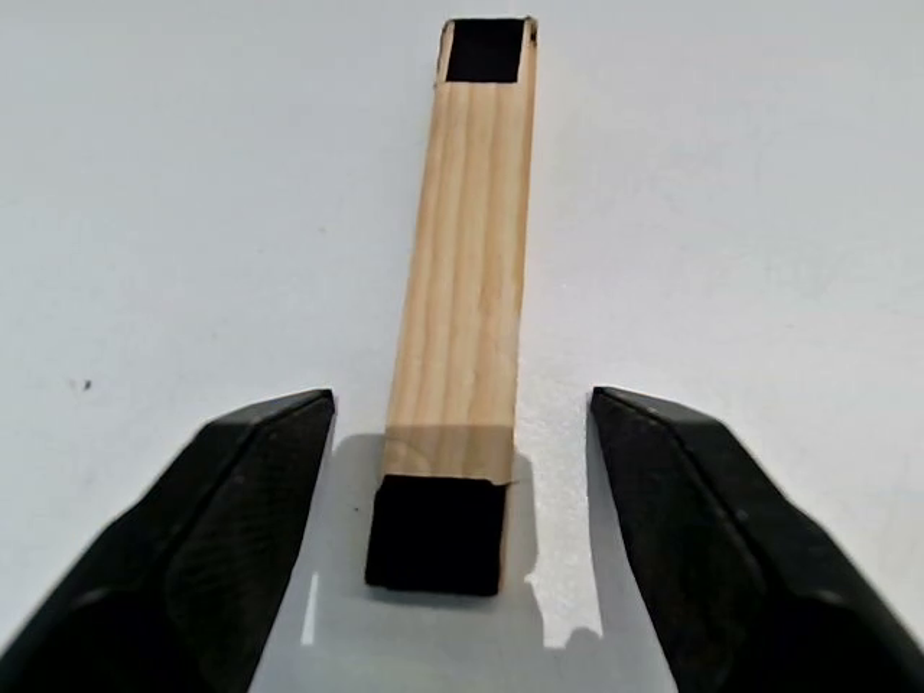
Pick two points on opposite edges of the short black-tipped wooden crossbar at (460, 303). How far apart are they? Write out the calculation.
True size ≈ 2.5 cm
Endpoints: (406, 297), (520, 310)
Size in the image = √((520 - 406)² + (310 - 297)²) = 115 px
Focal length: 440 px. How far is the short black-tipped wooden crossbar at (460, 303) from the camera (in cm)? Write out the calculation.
Depth = focal length × true size / size in the image = 440 × 2.5 / 115 = 9.6 cm
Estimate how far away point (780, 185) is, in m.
0.116
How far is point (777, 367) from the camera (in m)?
0.103
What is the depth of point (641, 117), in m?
0.123
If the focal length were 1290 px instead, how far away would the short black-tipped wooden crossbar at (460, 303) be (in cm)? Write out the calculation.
Depth = focal length × true size / size in the image = 1290 × 2.5 / 115 = 28.0 cm
